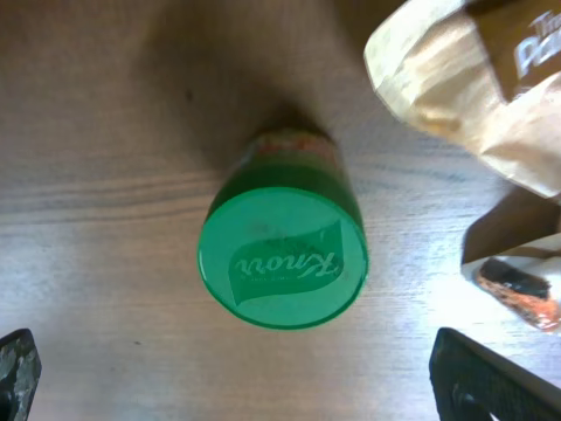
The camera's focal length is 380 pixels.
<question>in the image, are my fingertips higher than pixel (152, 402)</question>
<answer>Yes</answer>
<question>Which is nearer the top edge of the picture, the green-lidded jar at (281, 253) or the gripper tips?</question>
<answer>The green-lidded jar at (281, 253)</answer>
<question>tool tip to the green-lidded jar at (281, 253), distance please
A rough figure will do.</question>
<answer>About 5 centimetres</answer>
